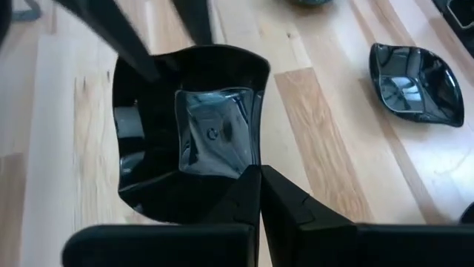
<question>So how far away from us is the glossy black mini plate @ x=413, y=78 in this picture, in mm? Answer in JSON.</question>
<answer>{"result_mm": 240}</answer>
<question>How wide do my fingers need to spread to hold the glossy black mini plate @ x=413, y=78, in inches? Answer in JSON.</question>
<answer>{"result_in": 3.2}</answer>
